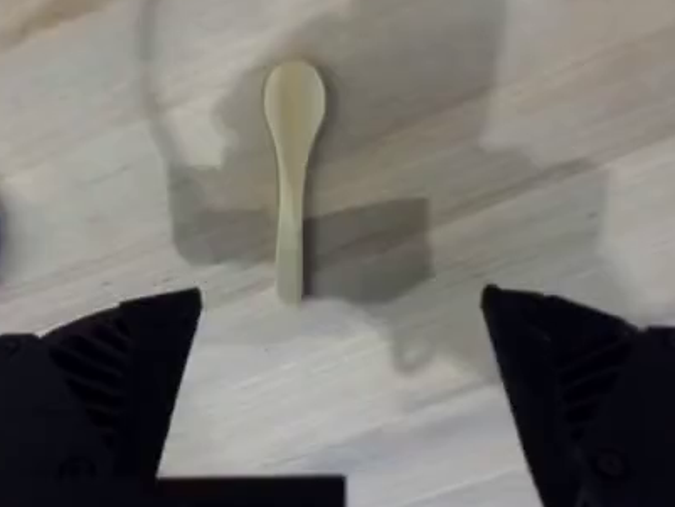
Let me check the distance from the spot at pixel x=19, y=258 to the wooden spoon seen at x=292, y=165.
13.1 centimetres
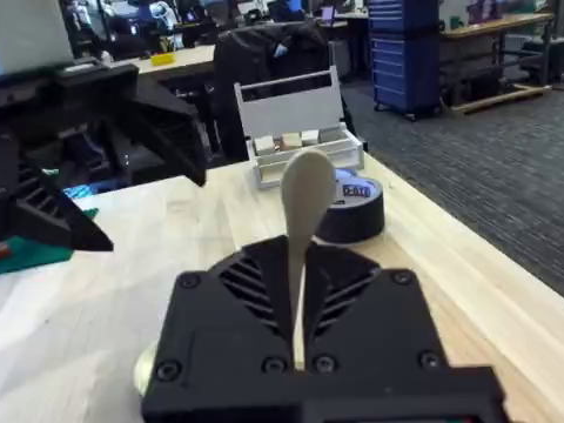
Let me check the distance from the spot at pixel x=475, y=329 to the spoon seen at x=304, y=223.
25.6 centimetres
